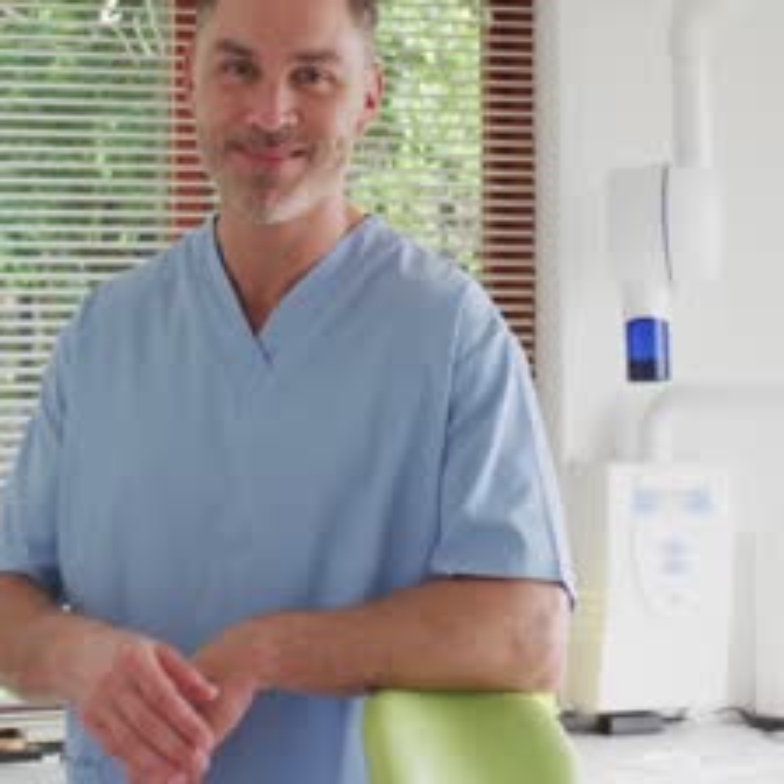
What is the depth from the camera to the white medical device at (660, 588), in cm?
319.5
